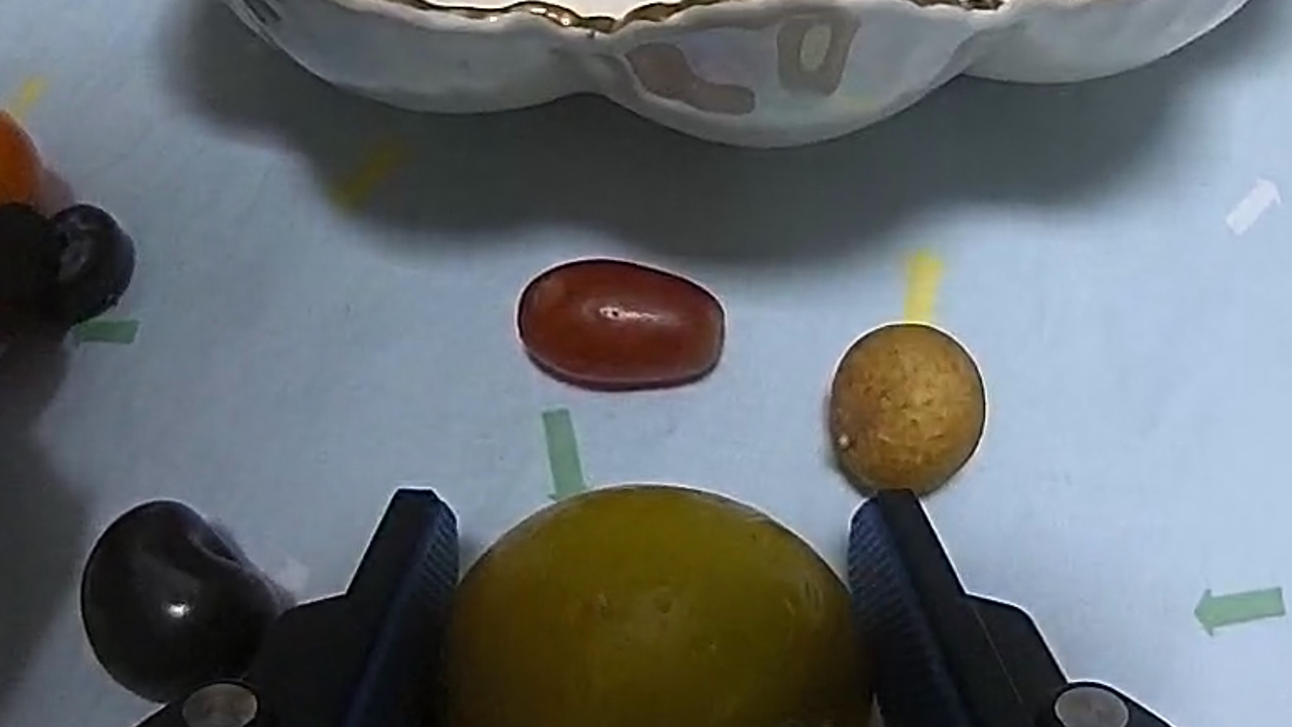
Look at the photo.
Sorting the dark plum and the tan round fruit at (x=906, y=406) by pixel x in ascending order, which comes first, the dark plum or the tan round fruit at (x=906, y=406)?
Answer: the dark plum
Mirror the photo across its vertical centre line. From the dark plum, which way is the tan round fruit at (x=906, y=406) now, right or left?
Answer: left
